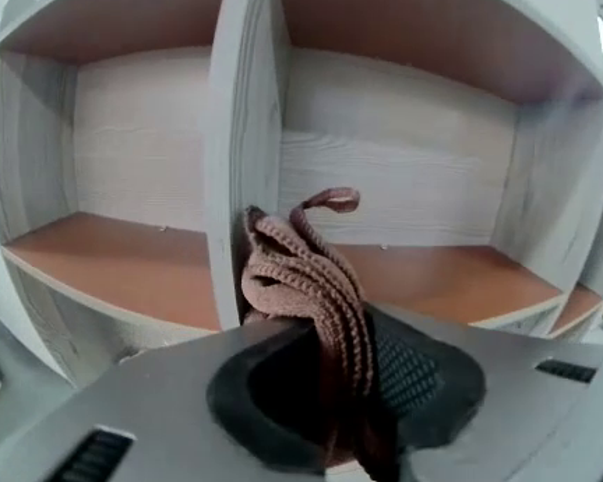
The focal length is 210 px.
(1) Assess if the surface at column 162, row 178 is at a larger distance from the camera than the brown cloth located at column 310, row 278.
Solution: yes
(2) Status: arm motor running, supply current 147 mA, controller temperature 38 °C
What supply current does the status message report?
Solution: The reported supply current is 147 mA.
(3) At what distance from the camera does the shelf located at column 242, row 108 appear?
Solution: Approximately 3.4 in.
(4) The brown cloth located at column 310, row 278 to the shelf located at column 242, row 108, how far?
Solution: My estimate is 3.4 in.
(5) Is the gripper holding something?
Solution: Yes, it is.
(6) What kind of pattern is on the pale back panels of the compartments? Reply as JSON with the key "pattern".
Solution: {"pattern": "wood grain"}
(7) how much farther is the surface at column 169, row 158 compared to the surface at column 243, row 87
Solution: My estimate is 5.0 in.
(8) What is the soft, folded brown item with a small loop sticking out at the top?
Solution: A folded cloth
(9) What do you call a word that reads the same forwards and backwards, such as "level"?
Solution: A word that reads the same in both directions is called a palindrome.
